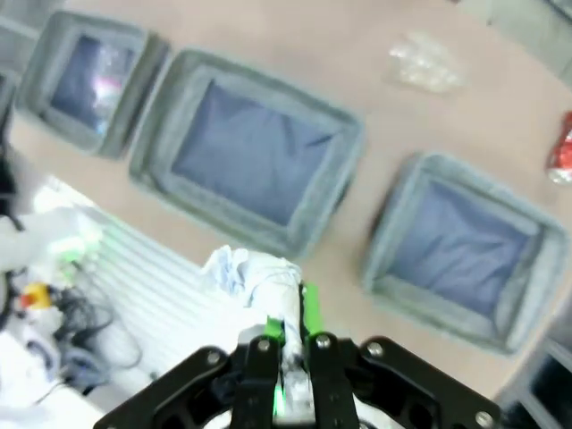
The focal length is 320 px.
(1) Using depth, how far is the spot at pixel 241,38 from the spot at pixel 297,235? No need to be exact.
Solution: 32 cm.
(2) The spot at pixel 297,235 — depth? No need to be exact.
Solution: 47 cm.
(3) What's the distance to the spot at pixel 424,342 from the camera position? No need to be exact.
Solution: 48 cm.
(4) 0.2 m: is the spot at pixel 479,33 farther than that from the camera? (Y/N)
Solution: Y.
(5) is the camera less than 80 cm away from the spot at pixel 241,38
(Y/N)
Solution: Y.
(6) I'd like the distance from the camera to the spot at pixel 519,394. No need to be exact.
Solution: 116 cm.
